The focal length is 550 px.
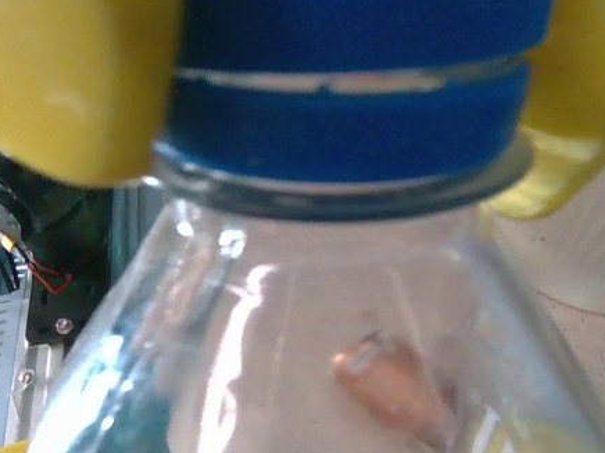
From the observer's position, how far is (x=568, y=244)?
0.417 m

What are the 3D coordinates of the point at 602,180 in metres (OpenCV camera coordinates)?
(0.198, -0.030, 0.356)

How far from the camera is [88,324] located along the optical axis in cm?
47.7

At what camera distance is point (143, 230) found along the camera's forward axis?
1.811ft

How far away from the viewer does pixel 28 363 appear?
455 mm

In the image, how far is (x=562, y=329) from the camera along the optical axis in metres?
0.457

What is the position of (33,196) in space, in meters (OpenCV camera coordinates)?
(-0.211, -0.024, 0.427)

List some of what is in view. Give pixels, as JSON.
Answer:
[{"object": "clear bottle", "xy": [330, 383]}]

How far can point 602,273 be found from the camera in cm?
41.8

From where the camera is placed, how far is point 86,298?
48.7 cm

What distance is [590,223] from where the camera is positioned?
388 mm
